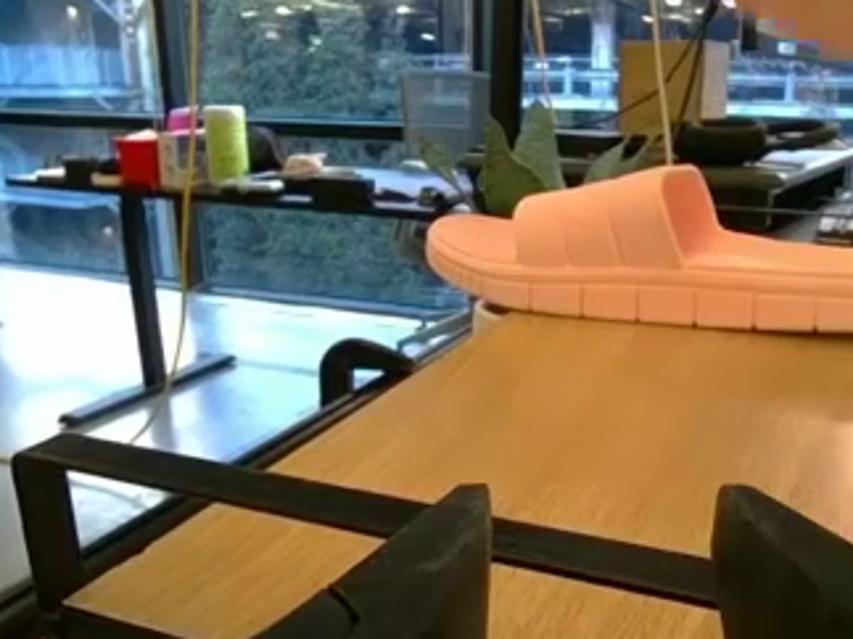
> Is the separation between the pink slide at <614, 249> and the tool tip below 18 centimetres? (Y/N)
N
